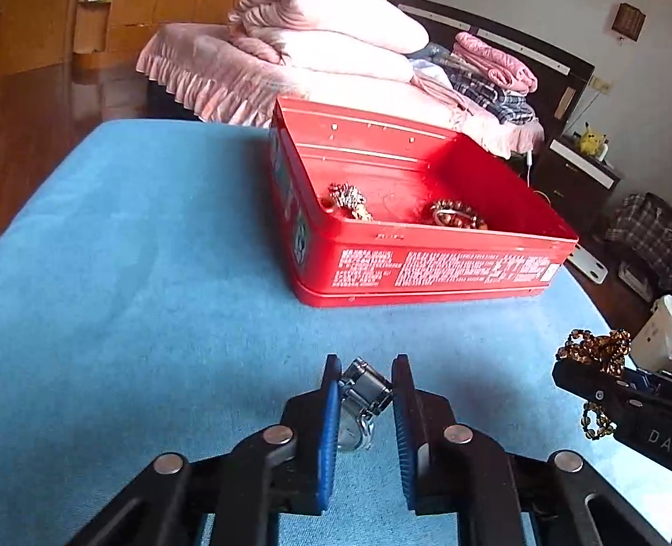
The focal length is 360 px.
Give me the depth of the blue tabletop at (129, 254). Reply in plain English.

22.4 centimetres or so.

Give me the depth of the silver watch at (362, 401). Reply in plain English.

11.6 centimetres or so.

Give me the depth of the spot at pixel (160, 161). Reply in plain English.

32.3 centimetres or so.

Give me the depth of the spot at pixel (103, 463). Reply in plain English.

12.4 centimetres or so.

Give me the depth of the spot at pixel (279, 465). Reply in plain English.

6.9 centimetres or so.

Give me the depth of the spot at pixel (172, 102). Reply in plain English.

160.7 centimetres or so.

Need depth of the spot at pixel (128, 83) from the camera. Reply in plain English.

It's 224.4 centimetres away.

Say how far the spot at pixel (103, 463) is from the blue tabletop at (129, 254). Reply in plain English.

About 14.5 centimetres.

